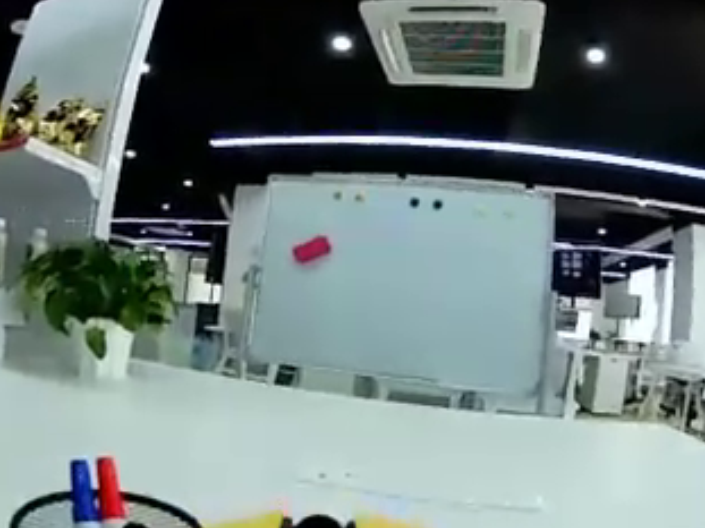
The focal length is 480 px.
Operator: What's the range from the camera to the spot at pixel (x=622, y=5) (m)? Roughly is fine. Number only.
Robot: 2.19
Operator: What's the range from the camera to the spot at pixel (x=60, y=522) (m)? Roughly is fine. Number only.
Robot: 0.17
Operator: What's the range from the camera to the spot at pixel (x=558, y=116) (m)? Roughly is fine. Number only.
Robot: 3.56
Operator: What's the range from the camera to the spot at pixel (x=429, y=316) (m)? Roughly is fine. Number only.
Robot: 1.36
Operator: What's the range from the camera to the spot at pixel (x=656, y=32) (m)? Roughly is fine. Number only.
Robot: 2.31
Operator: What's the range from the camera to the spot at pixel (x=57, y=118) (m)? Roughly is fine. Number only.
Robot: 1.04
